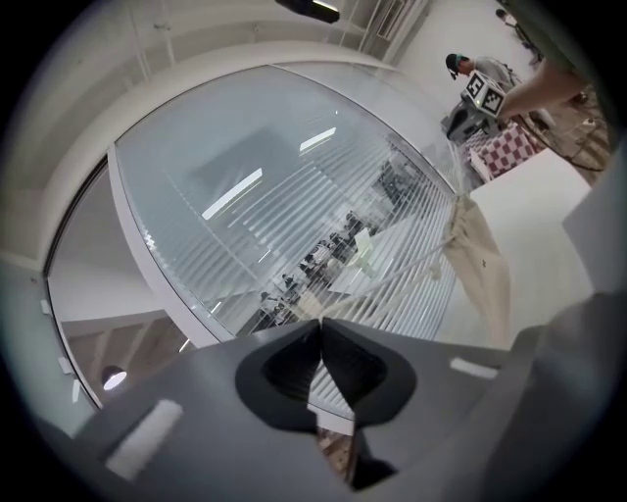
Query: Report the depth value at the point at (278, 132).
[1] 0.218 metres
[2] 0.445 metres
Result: [2]
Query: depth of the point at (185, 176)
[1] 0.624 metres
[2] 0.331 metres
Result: [2]
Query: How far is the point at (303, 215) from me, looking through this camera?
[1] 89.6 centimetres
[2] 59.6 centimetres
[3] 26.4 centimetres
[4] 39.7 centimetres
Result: [4]
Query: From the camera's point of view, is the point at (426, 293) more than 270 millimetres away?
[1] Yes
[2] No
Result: [1]
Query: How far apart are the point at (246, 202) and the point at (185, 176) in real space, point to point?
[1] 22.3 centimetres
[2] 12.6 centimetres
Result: [1]
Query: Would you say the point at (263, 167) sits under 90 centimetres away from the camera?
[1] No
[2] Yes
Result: [2]
